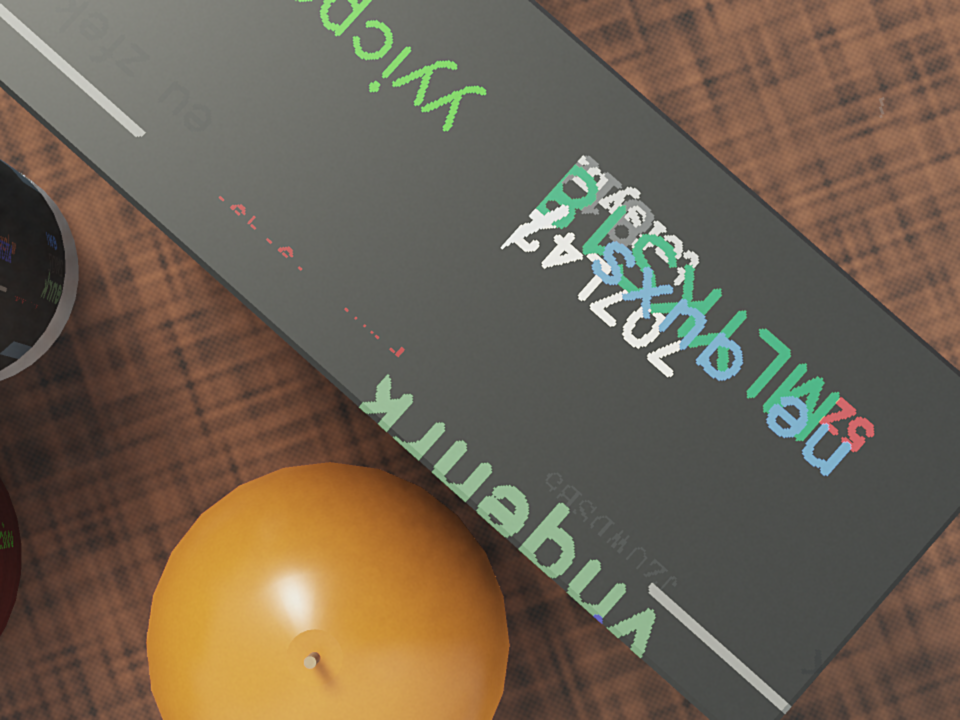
| distance camera to pixel [777, 487] | 9.8 in. |
| distance camera to pixel [708, 650] | 9.7 in. |
| depth to pixel [433, 362] | 9.8 in. |
| pixel [74, 287] vs pixel [623, 570] farther | Pixel [74, 287]. |
